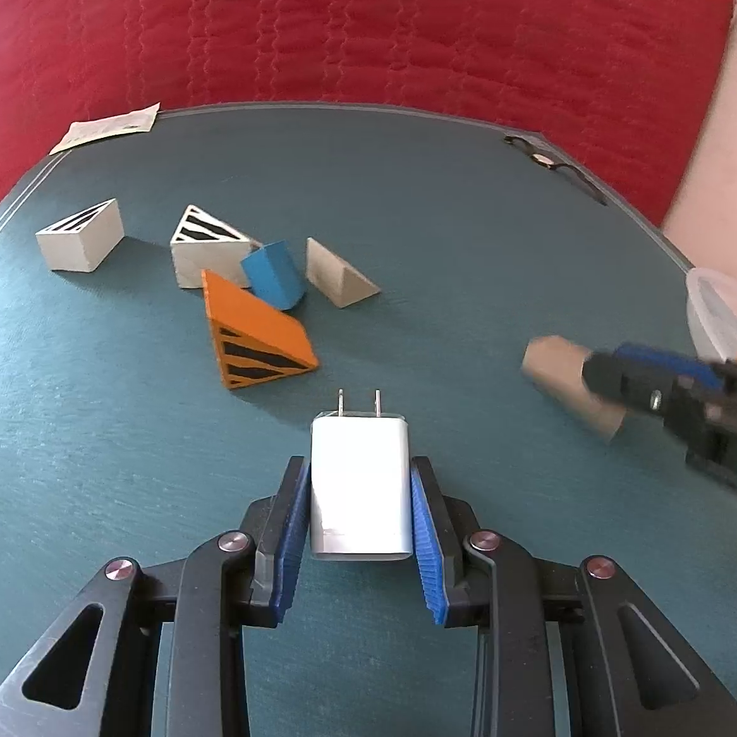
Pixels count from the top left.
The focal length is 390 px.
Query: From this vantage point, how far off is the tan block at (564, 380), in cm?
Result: 16.3 cm
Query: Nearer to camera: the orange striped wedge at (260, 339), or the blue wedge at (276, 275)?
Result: The orange striped wedge
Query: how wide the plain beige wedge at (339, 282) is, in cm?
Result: 3.8 cm
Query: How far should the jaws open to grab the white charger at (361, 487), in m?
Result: 0.029 m
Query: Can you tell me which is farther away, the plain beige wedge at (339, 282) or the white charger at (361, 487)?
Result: The plain beige wedge
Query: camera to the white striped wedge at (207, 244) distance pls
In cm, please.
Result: 17.2 cm
